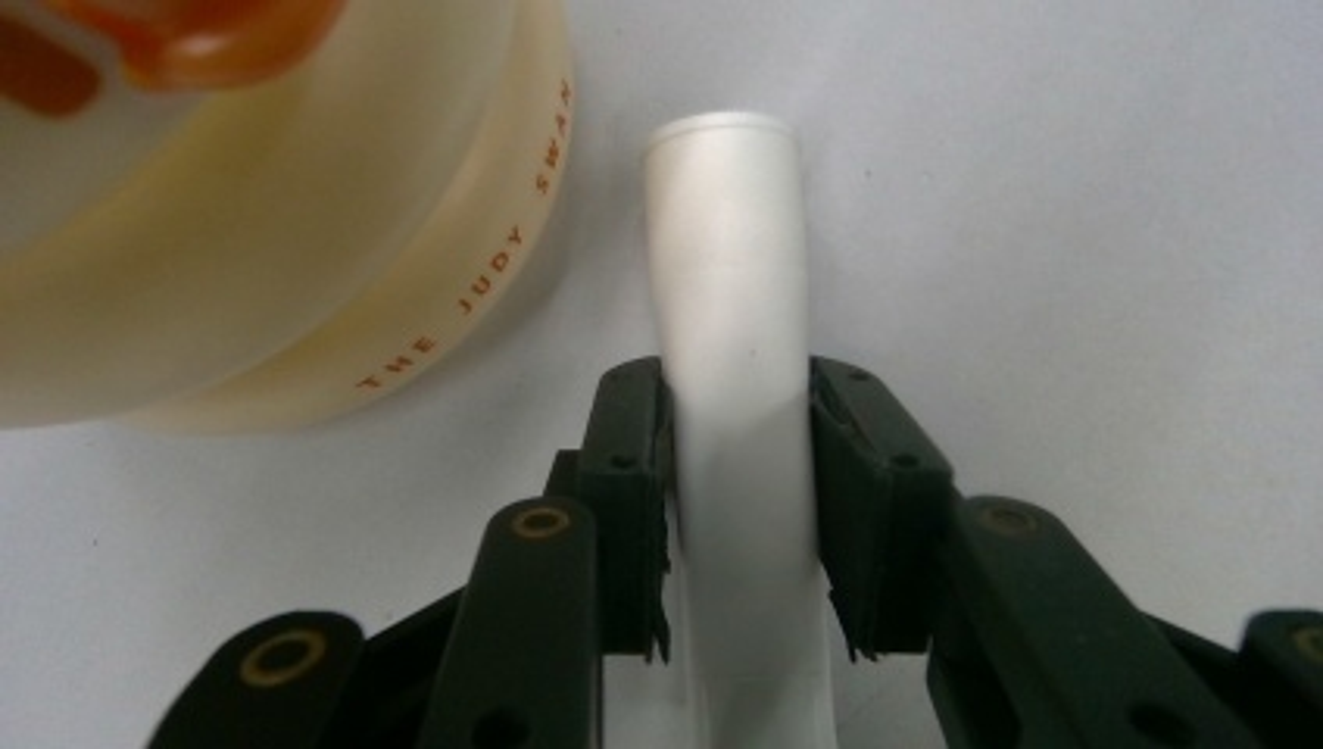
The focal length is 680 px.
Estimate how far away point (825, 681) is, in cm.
7.8
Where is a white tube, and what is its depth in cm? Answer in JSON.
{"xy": [728, 313], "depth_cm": 7.9}
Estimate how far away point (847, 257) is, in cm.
11.5
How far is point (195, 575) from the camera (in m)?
0.114
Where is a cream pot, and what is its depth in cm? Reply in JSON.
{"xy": [294, 235], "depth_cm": 6.0}
